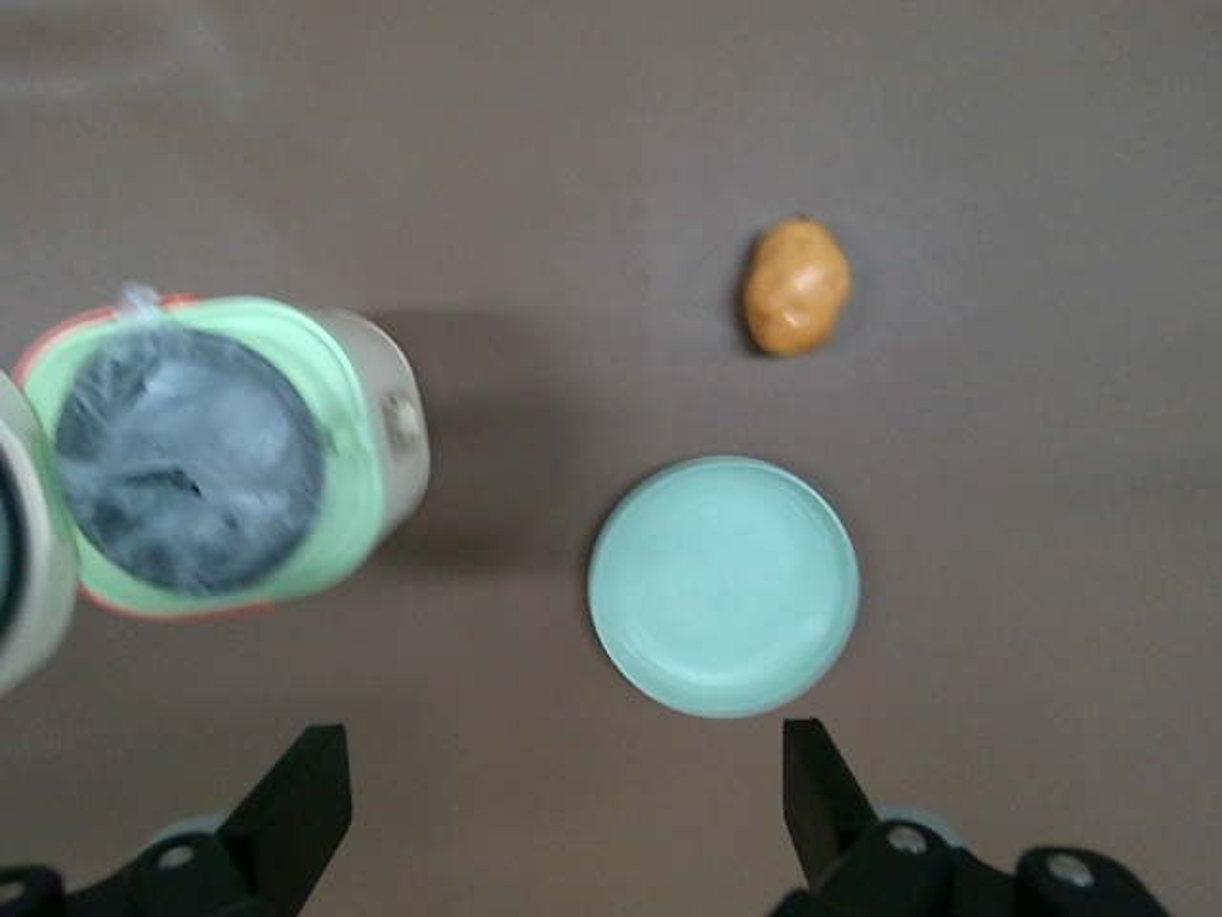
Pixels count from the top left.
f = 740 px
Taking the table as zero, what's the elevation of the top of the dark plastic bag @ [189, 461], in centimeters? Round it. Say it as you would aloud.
eighteen centimetres
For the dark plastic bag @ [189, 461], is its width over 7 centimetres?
yes
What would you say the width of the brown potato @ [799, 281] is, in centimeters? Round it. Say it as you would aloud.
seven centimetres
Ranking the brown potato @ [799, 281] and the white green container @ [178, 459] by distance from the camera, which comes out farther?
the brown potato
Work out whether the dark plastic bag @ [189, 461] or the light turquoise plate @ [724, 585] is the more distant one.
the light turquoise plate
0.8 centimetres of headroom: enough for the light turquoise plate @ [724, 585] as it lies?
no
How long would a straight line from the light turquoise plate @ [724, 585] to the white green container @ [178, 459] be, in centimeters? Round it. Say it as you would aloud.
thirty-seven centimetres
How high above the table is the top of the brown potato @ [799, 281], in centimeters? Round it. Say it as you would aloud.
five centimetres
